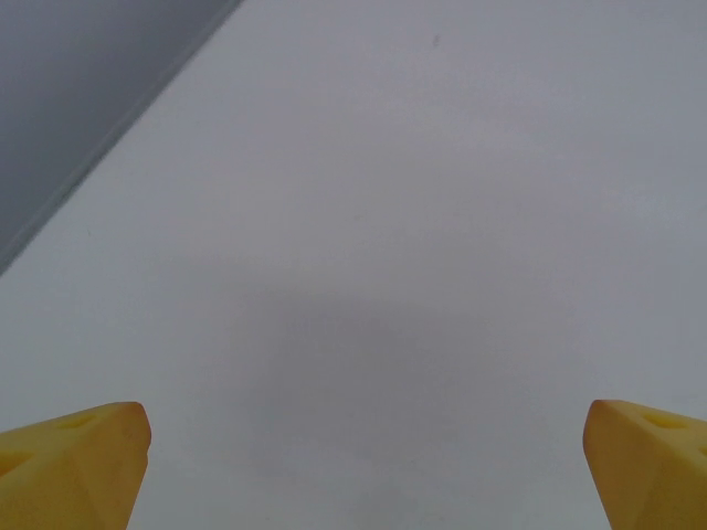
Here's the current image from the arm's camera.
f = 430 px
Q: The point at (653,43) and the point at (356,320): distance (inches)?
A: 11.0
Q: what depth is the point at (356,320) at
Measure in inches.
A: 7.8
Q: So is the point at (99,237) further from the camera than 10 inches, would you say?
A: No.
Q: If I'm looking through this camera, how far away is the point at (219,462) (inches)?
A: 6.8
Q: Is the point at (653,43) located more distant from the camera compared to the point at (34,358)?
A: Yes.
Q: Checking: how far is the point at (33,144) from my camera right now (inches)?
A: 9.3
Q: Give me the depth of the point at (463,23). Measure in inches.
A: 11.6
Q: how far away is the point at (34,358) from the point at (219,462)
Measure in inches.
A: 3.8
